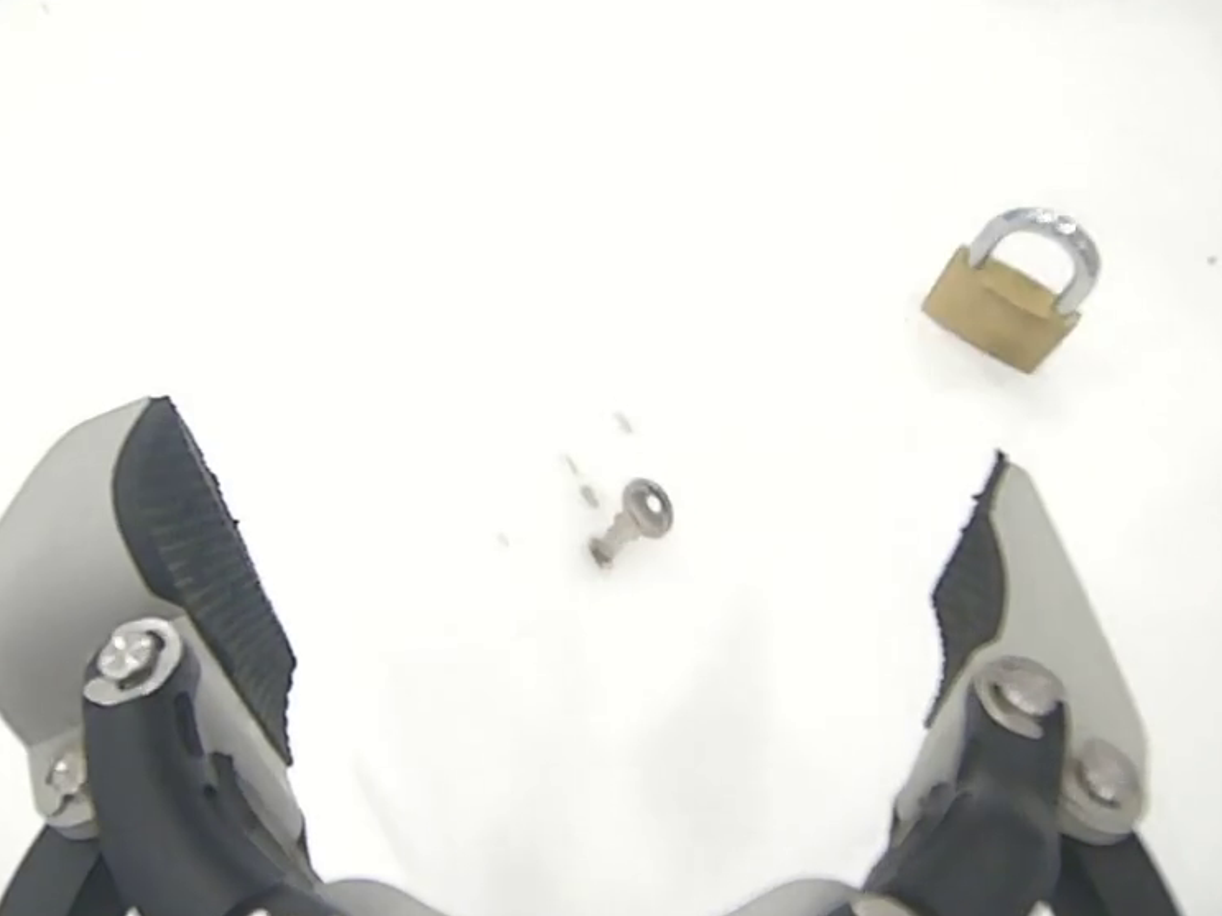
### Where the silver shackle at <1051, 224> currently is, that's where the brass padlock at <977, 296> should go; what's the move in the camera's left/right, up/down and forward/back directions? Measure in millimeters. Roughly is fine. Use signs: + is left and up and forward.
[-8, +16, -31]

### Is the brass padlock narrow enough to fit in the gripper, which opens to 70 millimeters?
yes

